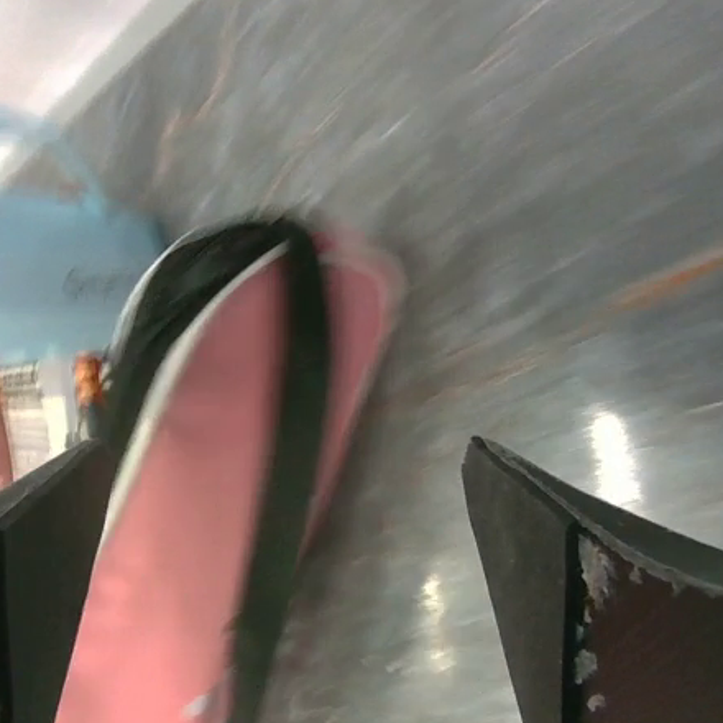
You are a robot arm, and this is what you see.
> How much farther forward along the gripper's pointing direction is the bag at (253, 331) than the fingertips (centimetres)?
4.3 cm
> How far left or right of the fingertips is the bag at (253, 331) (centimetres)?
left: 1.0 cm
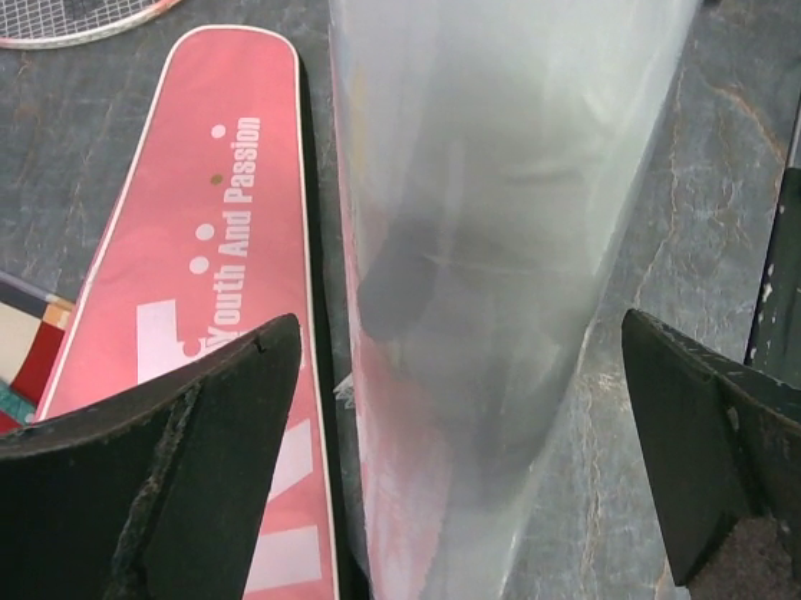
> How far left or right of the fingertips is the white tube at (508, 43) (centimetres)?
right: 0.8 cm
